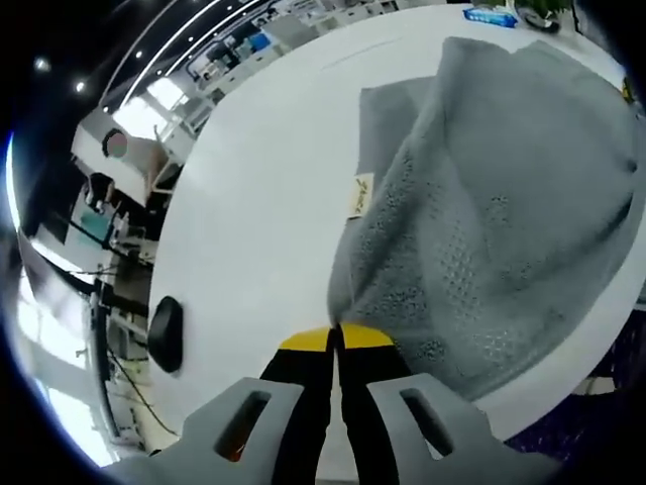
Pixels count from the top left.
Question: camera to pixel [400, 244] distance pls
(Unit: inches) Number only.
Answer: 4.9

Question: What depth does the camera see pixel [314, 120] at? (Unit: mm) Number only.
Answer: 243

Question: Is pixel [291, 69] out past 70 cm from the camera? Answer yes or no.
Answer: No.

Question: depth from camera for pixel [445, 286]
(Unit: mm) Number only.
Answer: 102

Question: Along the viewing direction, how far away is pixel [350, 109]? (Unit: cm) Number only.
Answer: 21.9

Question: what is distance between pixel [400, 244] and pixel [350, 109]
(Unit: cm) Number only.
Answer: 17.9

